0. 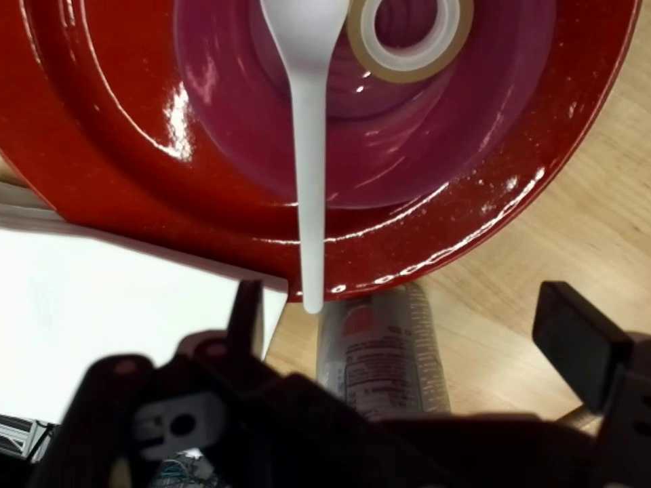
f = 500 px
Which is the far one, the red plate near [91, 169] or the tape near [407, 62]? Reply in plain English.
The red plate.
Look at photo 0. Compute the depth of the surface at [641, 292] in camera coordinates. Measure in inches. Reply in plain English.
It's about 11.1 inches away.
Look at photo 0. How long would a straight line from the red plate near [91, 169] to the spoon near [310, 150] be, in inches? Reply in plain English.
Around 4.3 inches, point to point.
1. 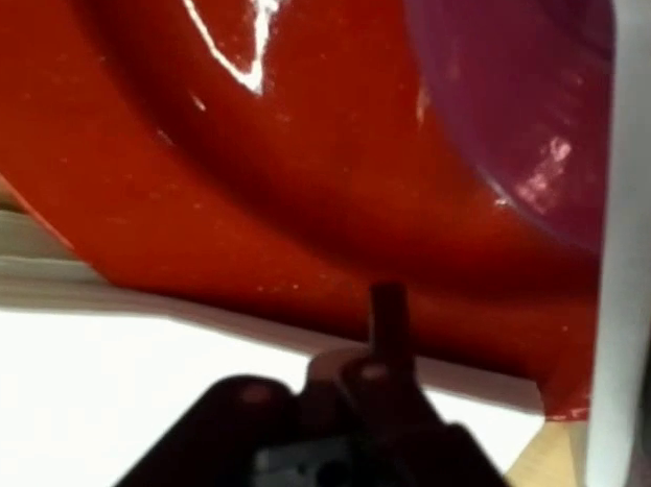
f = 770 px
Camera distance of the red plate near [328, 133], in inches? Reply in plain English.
Depth: 7.0 inches.
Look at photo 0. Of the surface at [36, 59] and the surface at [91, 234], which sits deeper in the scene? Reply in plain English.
The surface at [91, 234], by depth.
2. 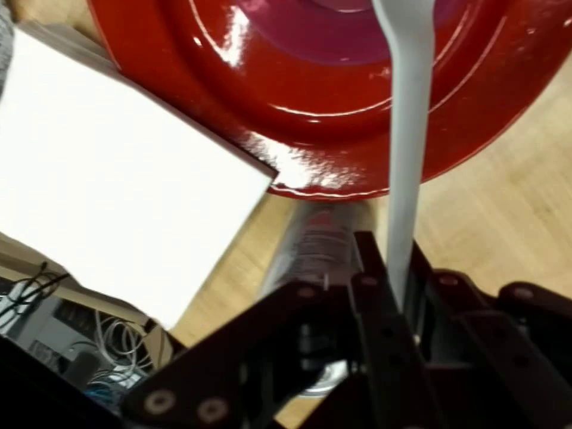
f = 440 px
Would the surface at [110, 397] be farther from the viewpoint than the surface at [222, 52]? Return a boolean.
true
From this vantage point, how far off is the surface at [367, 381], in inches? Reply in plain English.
About 3.2 inches.
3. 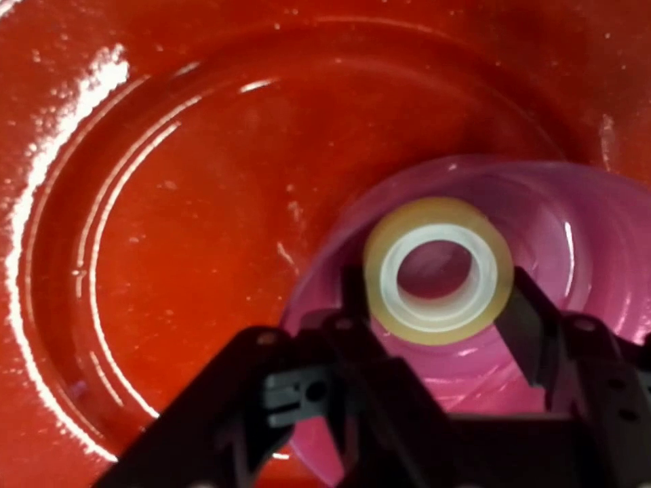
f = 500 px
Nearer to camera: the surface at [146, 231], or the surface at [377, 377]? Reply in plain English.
I'd say the surface at [377, 377].
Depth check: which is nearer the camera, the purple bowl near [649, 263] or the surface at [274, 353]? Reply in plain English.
The surface at [274, 353], by the look of it.
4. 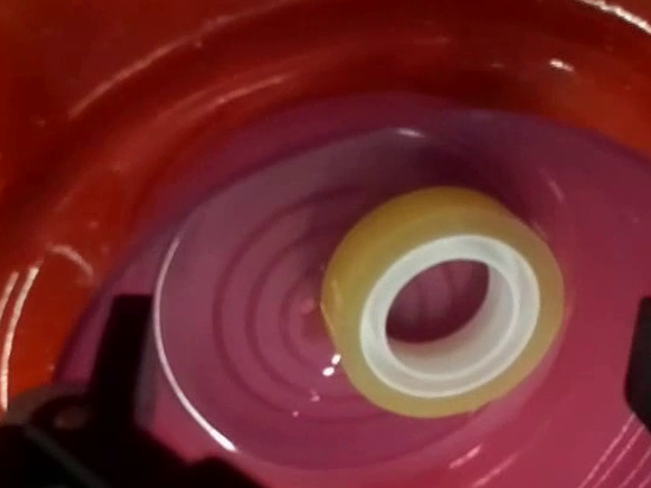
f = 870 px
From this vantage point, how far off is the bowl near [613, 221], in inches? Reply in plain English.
It's about 7.3 inches away.
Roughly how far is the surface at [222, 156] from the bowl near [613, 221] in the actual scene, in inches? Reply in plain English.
Around 3.3 inches.
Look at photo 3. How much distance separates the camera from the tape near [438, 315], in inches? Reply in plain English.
Roughly 6.2 inches.
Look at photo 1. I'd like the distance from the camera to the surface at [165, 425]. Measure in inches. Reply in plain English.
8.3 inches, roughly.
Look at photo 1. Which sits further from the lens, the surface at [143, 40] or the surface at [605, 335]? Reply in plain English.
That's the surface at [143, 40].
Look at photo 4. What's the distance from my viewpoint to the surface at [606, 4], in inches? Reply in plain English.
It's 6.3 inches away.
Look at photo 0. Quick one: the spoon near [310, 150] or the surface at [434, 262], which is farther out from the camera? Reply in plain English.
The surface at [434, 262] is further away.
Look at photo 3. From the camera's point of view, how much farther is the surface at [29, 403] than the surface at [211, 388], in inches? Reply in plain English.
The surface at [29, 403] sits 2.7 inches further back.
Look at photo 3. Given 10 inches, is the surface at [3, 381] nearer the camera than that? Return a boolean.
true
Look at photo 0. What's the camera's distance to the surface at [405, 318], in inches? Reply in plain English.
The surface at [405, 318] sits about 9.8 inches away.
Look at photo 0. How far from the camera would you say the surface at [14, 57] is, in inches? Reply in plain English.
Its depth is about 7.7 inches.
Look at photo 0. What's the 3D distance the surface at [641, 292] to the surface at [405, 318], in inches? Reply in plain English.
Roughly 5.5 inches in a straight line.
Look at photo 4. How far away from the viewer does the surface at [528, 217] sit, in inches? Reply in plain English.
Maybe 7.1 inches.
